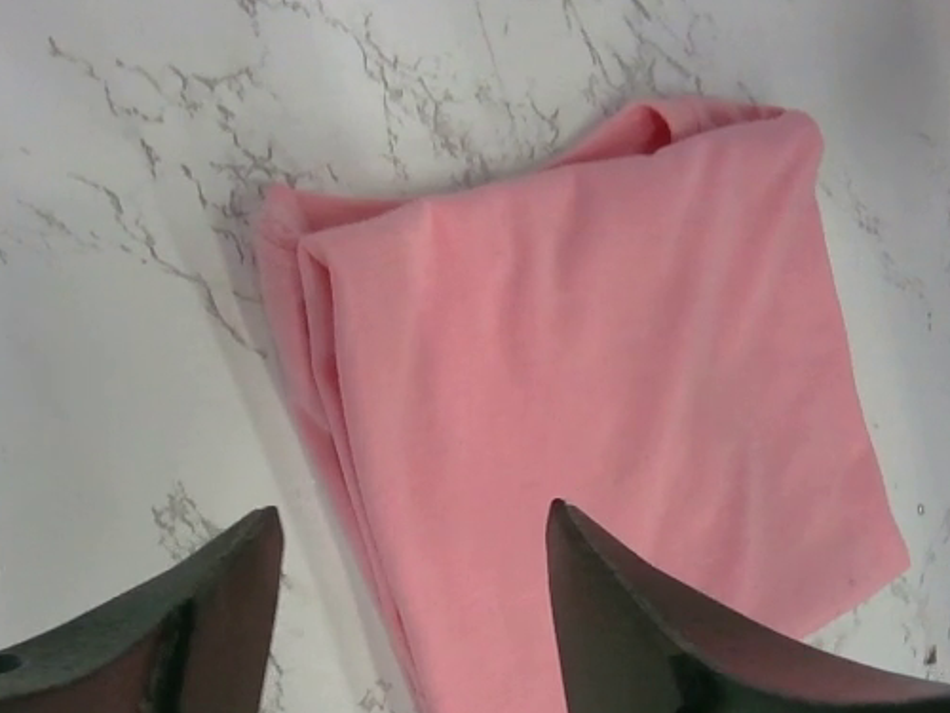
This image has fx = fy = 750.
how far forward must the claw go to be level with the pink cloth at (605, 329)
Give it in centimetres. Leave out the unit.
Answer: 10.5
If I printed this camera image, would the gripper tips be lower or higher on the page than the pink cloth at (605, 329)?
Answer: lower
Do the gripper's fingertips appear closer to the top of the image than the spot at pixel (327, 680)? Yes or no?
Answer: yes
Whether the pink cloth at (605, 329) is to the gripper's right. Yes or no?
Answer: yes
